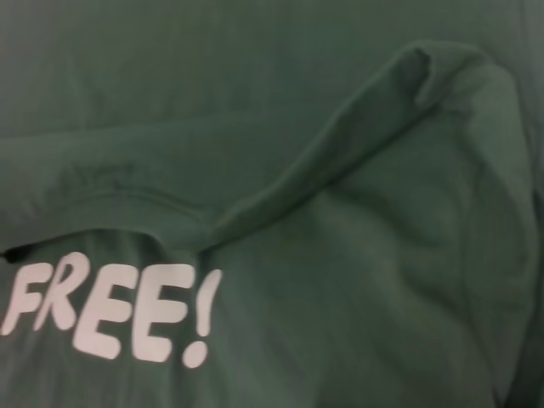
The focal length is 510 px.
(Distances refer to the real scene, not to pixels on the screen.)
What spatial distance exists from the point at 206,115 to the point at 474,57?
0.15m

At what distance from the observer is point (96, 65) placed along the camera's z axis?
1.220 ft

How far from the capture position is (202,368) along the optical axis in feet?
0.86

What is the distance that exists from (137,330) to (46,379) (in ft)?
0.24

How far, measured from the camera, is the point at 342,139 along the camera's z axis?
22.7cm

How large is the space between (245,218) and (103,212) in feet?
0.35

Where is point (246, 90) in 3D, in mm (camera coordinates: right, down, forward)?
(-18, -67, 301)

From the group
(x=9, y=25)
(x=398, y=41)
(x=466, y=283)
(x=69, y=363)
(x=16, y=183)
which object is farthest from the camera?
(x=9, y=25)

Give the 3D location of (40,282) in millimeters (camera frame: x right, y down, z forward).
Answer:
(-153, 50, 335)

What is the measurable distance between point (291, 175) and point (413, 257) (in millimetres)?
64

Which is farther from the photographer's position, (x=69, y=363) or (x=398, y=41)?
(x=69, y=363)

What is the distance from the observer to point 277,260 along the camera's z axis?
0.845 ft

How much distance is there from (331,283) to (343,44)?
0.13 meters

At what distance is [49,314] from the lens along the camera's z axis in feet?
1.06

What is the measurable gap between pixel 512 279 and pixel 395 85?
3.62 inches

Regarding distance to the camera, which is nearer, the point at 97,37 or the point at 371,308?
the point at 371,308

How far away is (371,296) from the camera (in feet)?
0.74

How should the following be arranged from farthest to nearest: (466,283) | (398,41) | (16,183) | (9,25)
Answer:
(9,25) → (16,183) → (398,41) → (466,283)

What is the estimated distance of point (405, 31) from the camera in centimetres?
26.3

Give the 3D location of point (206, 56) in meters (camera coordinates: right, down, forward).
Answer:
(-0.044, -0.093, 0.324)

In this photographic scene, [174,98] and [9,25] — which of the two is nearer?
[174,98]

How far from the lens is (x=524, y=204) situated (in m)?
0.22

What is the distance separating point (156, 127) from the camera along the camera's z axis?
0.33 m
